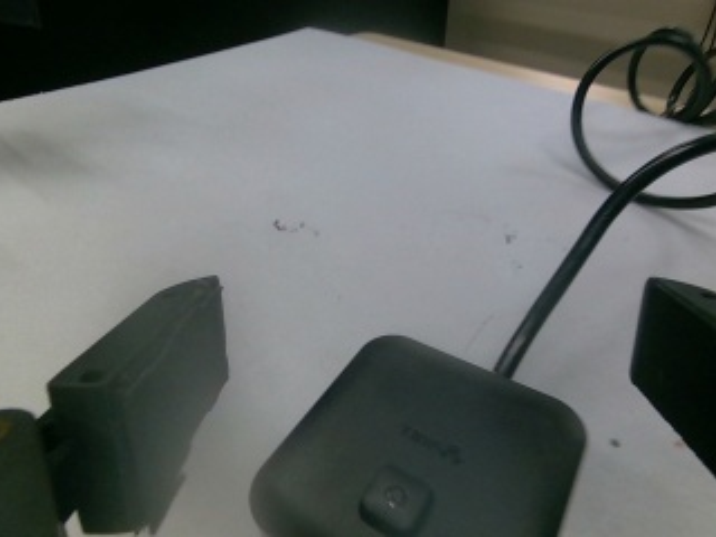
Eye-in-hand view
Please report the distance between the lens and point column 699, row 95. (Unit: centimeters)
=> 33.6 cm
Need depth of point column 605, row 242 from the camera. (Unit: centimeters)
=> 25.5 cm
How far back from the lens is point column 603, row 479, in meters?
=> 0.157 m
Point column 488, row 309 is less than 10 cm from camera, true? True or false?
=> False
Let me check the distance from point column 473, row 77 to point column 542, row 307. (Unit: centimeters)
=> 36.0 cm
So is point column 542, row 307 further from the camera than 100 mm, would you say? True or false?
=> True
